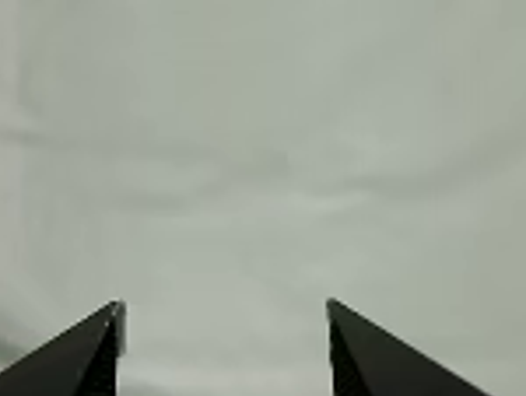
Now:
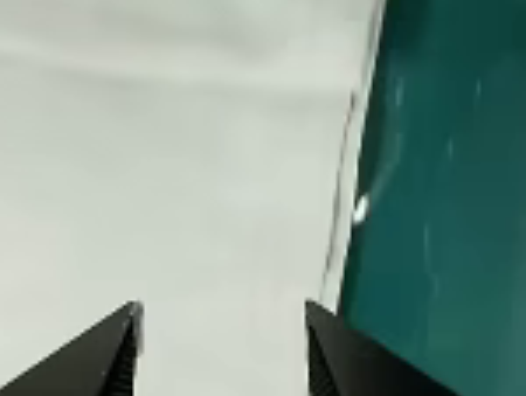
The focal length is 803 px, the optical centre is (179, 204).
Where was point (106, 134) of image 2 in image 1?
[492, 87]
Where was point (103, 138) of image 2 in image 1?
[487, 91]
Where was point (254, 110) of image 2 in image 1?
out of view
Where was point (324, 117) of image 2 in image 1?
out of view
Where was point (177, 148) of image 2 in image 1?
out of view
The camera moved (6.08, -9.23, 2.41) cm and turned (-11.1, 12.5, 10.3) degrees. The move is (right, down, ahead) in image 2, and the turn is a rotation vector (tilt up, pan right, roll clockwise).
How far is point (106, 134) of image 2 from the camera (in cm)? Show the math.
Match in image 1: (492, 87)
Lens distortion: small
With the camera's turn undone = (492, 87) rotated by (11.1, -12.5, -10.3) degrees = (275, -106)
Parallax in y = -106 - 134 = -240 px
Pixels from centre = -106 - 204 = -310 px
Depth = (focal length · move down - pixels from centre · move ahead) / parallax = (803 · (-9.23) - (-310) · 2.41) / (-240) = (-7411.69 - (-747.1)) / (-240) = -6664.59 / (-240) = 27.8 cm
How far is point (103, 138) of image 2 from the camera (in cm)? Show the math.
Match in image 1: (487, 91)
Lens distortion: small
With the camera's turn undone = (487, 91) rotated by (11.1, -12.5, -10.3) degrees = (271, -102)
Parallax in y = -102 - 138 = -240 px
Pixels from centre = -102 - 204 = -306 px
Depth = (focal length · move down - pixels from centre · move ahead) / parallax = (803 · (-9.23) - (-306) · 2.41) / (-240) = (-7411.69 - (-737.46)) / (-240) = -6674.23 / (-240) = 27.8 cm
